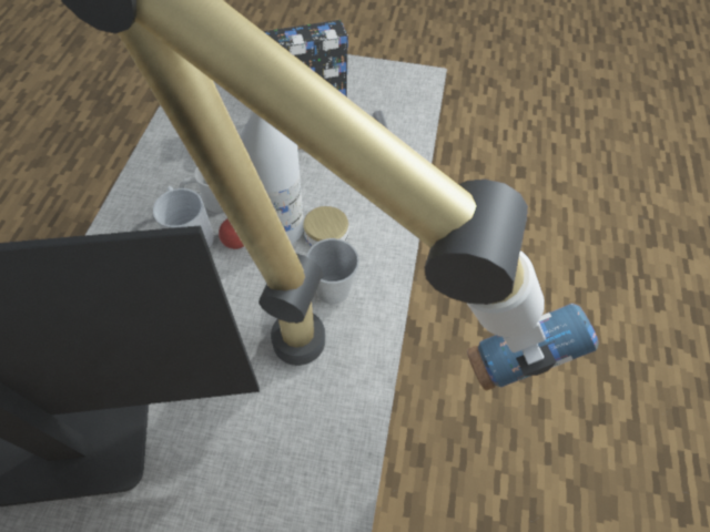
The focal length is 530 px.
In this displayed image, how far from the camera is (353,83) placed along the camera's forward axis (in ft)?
4.086

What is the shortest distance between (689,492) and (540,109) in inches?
59.32

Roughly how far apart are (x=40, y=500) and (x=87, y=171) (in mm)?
1548

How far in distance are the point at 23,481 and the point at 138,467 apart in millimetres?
161

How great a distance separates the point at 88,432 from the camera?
793 mm

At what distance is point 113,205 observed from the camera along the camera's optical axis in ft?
3.397

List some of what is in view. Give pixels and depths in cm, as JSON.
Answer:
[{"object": "monitor", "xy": [53, 350], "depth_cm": 53.5}, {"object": "cup", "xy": [335, 268], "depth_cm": 94.7}, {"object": "can", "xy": [325, 224], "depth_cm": 98.2}, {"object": "jar", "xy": [560, 337], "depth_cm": 63.0}]

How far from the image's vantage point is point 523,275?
46.7 cm

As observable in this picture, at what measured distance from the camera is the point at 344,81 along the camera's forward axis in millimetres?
1077

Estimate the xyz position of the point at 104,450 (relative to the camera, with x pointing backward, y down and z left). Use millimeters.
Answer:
(-780, 274, 371)

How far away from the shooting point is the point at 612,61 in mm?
2431

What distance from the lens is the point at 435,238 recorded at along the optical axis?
0.407 m

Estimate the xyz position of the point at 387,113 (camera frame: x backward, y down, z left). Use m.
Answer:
(-1.194, -0.343, -0.074)

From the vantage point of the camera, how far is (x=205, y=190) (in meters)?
0.979

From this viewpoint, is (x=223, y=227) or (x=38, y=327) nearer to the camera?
(x=38, y=327)

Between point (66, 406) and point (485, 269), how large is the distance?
0.567 m

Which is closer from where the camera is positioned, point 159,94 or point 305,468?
point 159,94
